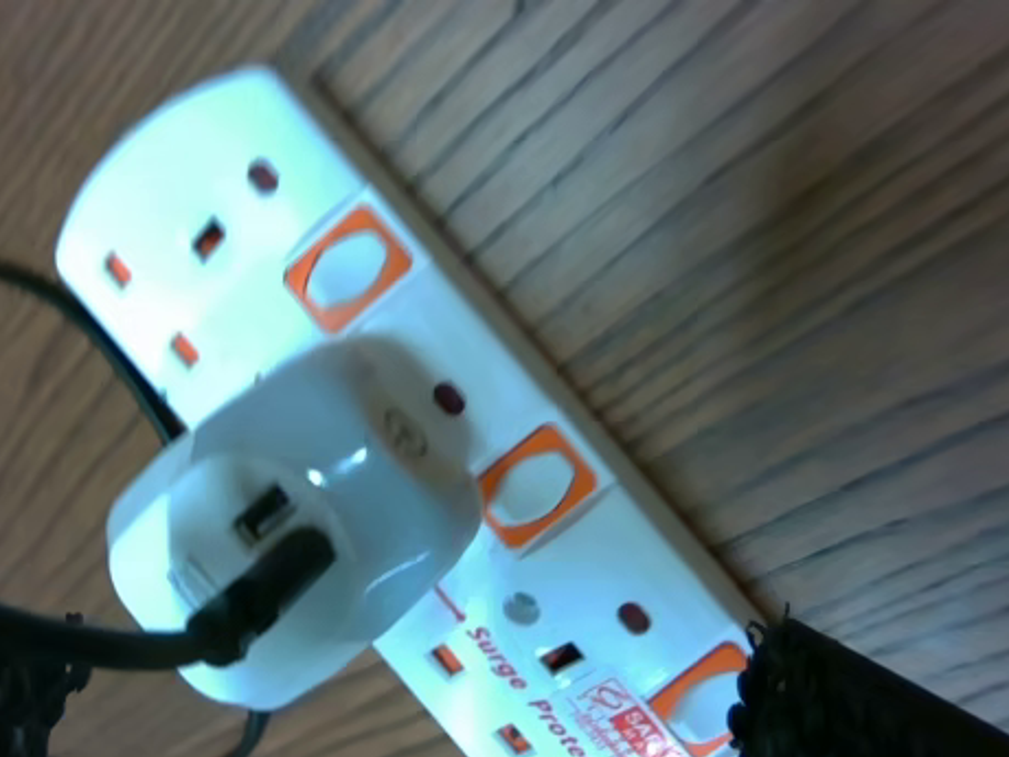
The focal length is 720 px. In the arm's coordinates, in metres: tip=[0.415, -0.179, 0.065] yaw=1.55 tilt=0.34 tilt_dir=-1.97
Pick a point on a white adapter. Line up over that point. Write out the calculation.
White adapter: pixel (299, 516)
Going straight down, the gripper lands at: (452, 569)
Offset right in the picture ≈ -0.022 m
Offset up in the picture ≈ 0.010 m
Picture right, in the arm's axes = (cos(yaw), sin(yaw)) = (cos(1.55), sin(1.55)) = (0.021, 1.000)
Picture up, in the arm's axes = (-sin(yaw), cos(yaw)) = (-1.000, 0.021)
Move = offset right * picture right + offset up * picture up = -0.022 * (0.021, 1.000) + 0.010 * (-1.000, 0.021) = (-0.010, -0.022) m
Goal = tip + move = (0.415, -0.179) + (-0.010, -0.022) = (0.405, -0.201) m
Length of the move = sqrt((-0.010)^2 + (-0.022)^2) = 0.024 m
Lined up already (within 0.02 m)? 0.024 >= 0.02, so no
